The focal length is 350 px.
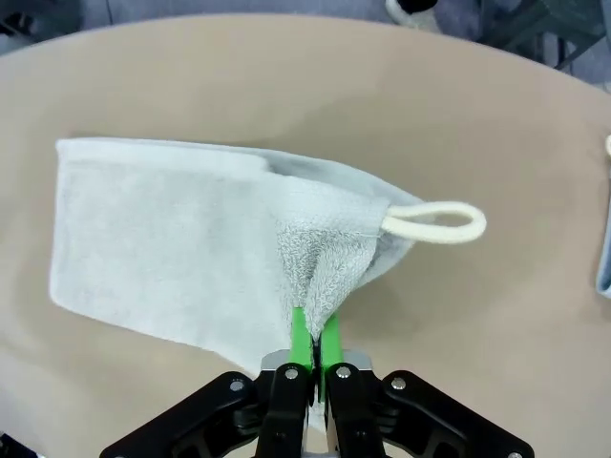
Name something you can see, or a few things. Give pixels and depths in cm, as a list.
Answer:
- cream towel (181, 249): 28.0 cm

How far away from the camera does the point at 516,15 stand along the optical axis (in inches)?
28.70

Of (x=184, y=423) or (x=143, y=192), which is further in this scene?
(x=143, y=192)

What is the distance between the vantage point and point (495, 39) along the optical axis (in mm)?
889

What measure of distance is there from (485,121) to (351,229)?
20.0 centimetres

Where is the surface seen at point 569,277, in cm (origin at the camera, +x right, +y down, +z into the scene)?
(25.0, 3.9, 26.1)

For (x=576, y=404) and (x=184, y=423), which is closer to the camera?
(x=184, y=423)

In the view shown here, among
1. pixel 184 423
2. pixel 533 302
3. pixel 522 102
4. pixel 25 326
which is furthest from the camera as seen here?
pixel 25 326

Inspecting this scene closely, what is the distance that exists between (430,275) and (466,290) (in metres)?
0.04

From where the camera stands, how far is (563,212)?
0.25 meters

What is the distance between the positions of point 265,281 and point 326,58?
0.19 metres

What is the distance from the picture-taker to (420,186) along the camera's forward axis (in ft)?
0.85

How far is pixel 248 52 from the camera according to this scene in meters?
0.25

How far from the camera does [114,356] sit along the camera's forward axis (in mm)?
307

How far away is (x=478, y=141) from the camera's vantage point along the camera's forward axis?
9.82 inches

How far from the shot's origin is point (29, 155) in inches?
10.93

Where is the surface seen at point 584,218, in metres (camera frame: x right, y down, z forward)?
(0.261, -0.017, 0.251)

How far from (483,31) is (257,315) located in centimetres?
126.0
